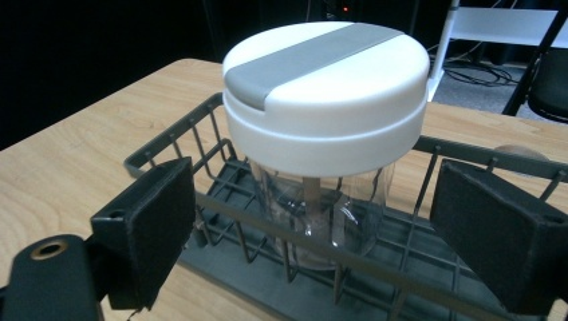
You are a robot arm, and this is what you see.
Please work out how wide the lid is. Use mm. Answer in JSON.
Answer: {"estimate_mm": 74}
How far does the camera sit from the lid? Use mm. Answer in JSON.
Answer: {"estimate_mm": 95}
